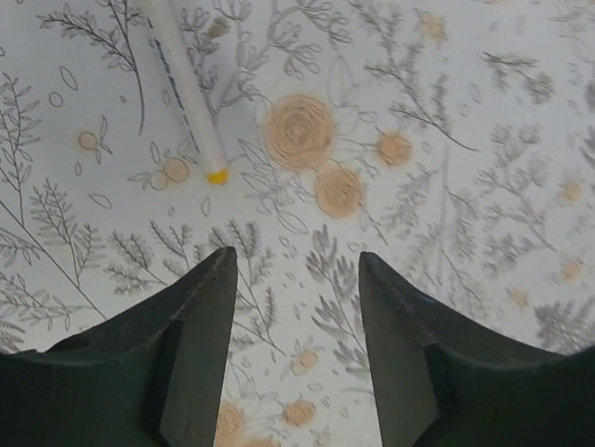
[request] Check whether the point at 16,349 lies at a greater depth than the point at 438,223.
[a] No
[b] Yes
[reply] a
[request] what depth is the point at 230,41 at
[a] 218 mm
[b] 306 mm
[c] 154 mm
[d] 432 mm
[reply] a
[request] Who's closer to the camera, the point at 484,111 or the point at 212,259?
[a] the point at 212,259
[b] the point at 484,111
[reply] a
